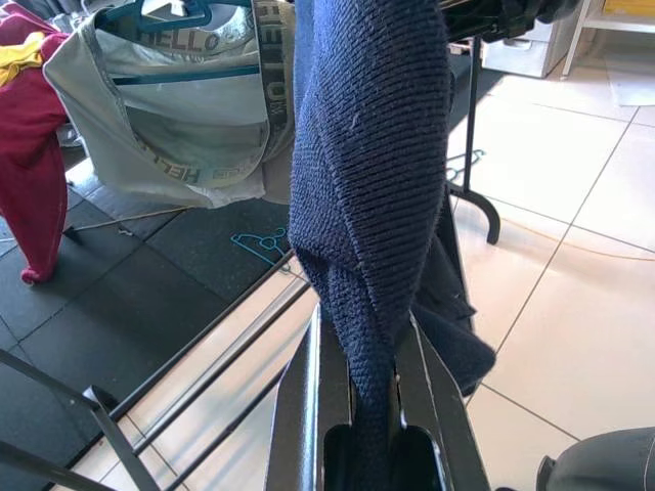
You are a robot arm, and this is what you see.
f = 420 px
Q1. please estimate depth for the spot at pixel column 237, row 309
Options: 234.4 centimeters | 118.6 centimeters | 463.2 centimeters
A1. 118.6 centimeters

Q2. Need to know the nearer one: the spot at pixel column 442, row 380 or the spot at pixel column 540, row 268.
Options: the spot at pixel column 540, row 268 | the spot at pixel column 442, row 380
A2. the spot at pixel column 442, row 380

Q3. Looking at this photo, what's the depth of the spot at pixel column 603, row 253?
Options: 111.1 centimeters | 18.4 centimeters | 61.0 centimeters | 33.5 centimeters
A3. 111.1 centimeters

Q4. Estimate the real-world distance between the spot at pixel column 404, row 59 and the spot at pixel column 237, row 309.
Options: 117.4 centimeters | 222.3 centimeters
A4. 117.4 centimeters

Q5. Could you estimate how far the spot at pixel column 140, row 451 is from the camera?
Options: 172.7 centimeters | 92.6 centimeters | 49.6 centimeters
A5. 92.6 centimeters

Q6. If you stretched a string from the spot at pixel column 540, row 268 straight to the spot at pixel column 329, row 103, how long would it be?
Options: 119.6 centimeters | 195.8 centimeters
A6. 119.6 centimeters

Q7. Estimate how far from the lens the spot at pixel column 329, row 103 is.
Options: 7.3 centimeters | 15.4 centimeters
A7. 7.3 centimeters

Q8. From the camera, how far is the spot at pixel column 404, row 59?
Options: 6.6 centimeters | 11.5 centimeters
A8. 6.6 centimeters

